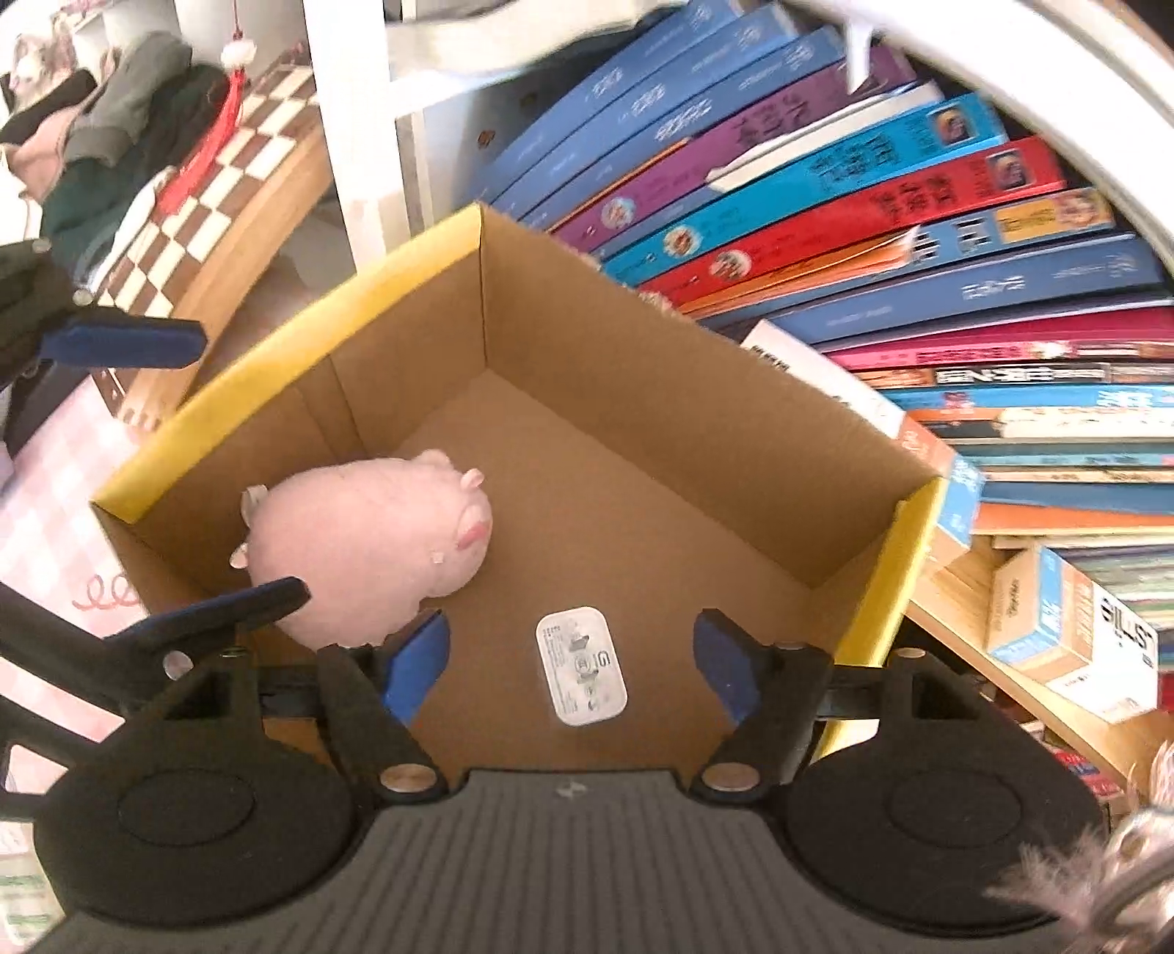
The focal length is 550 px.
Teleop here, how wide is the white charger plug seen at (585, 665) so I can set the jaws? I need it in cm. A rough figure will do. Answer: 3 cm
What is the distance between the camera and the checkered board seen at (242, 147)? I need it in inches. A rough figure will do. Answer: 11 in
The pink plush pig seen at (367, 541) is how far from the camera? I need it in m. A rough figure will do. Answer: 0.20 m
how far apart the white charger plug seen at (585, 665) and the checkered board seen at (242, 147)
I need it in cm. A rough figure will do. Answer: 38 cm
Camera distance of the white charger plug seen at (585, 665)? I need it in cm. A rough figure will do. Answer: 20 cm
